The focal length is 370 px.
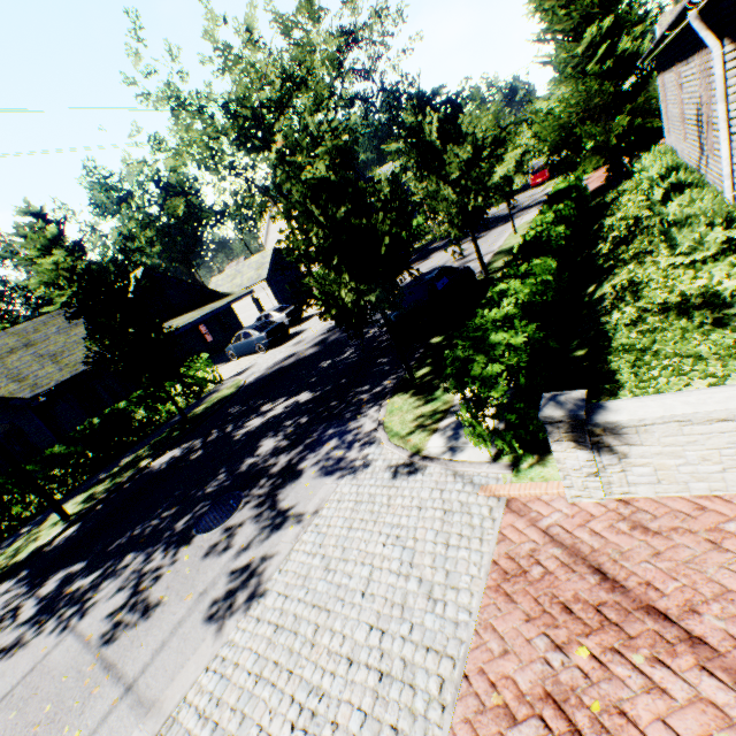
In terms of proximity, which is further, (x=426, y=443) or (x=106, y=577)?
(x=106, y=577)

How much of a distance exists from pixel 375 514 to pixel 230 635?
2.54 m

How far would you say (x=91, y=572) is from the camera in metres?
8.14

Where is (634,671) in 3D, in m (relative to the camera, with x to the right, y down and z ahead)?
(2.09, 2.37, 2.88)

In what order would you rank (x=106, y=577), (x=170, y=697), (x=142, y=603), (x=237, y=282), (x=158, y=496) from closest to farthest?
(x=170, y=697), (x=142, y=603), (x=106, y=577), (x=158, y=496), (x=237, y=282)

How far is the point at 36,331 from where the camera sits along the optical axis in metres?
24.4

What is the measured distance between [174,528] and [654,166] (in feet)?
53.8

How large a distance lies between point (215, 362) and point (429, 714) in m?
25.6

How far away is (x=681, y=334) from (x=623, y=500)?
3157 mm

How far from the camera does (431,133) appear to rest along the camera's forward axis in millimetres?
12812

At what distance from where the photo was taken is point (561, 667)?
3154mm

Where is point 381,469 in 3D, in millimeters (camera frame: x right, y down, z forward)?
(246, 1895, 6852)

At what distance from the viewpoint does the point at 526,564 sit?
4.13 meters

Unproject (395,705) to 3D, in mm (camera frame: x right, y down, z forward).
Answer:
(259, 3239, 3531)

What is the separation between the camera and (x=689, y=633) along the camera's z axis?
2.89 meters

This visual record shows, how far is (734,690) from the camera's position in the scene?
2.52 metres

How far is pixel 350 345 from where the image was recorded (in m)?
15.2

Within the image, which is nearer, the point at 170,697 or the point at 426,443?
the point at 170,697

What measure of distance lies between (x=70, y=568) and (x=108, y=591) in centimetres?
248

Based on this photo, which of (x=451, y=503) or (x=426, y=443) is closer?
(x=451, y=503)

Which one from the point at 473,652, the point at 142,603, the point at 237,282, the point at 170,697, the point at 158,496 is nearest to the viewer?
the point at 473,652

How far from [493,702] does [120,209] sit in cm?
9722

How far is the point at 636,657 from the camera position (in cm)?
294
